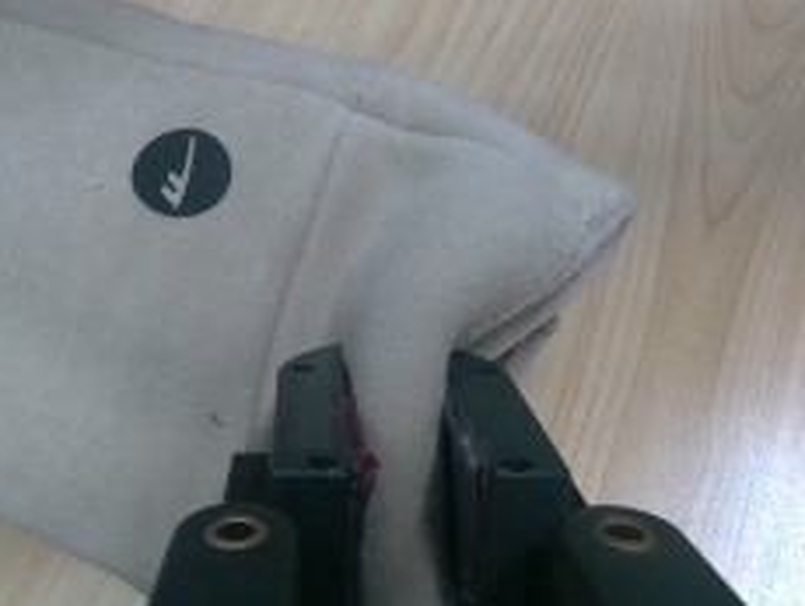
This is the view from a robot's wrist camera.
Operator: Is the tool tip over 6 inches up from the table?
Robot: no
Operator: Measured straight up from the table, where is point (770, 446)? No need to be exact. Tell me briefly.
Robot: It's 0 inches up.
